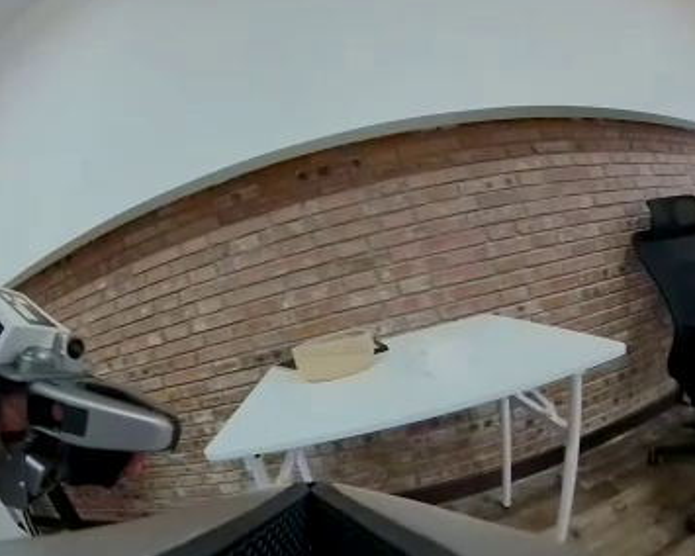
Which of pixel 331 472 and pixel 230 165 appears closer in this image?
pixel 230 165

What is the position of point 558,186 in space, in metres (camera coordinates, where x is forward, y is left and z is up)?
(1.039, -0.800, 0.375)

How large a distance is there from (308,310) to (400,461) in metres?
0.679

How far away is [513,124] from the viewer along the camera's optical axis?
1.048 metres

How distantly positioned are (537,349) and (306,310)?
70.2 cm

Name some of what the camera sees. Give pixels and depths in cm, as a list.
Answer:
- basket (335, 353): 67.6 cm

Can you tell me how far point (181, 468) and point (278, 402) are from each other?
2.799ft

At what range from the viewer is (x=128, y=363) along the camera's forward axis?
0.978 metres

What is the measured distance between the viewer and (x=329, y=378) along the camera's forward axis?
66.9 centimetres

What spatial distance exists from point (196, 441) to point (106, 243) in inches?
35.50

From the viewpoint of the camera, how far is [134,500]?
94.6 cm

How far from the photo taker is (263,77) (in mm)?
891

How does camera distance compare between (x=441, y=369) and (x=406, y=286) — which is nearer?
(x=441, y=369)

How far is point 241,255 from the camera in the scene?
3.312 ft

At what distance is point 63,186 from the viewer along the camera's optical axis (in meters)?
0.864

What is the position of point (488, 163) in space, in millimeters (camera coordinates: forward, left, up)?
(1041, -505, 424)

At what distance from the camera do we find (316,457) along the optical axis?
977 mm

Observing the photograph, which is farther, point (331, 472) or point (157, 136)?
point (331, 472)
